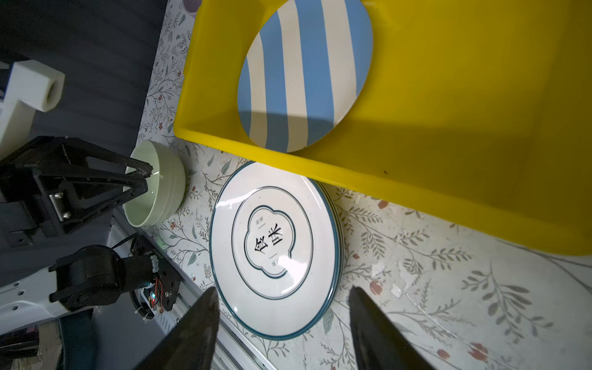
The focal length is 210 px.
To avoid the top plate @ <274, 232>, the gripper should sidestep right.
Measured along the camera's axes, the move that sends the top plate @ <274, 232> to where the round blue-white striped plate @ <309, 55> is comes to 4.5 cm right, 21.0 cm up and 1.4 cm back.
